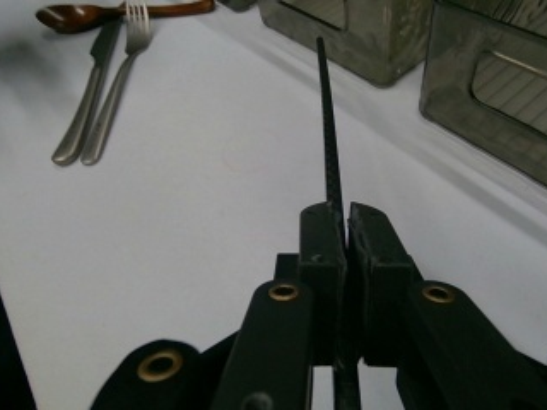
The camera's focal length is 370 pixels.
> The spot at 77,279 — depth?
22.1 cm
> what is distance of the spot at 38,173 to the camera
28.2 cm
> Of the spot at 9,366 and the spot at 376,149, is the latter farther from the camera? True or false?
false
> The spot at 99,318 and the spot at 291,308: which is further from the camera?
the spot at 99,318
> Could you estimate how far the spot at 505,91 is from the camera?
23.1 cm
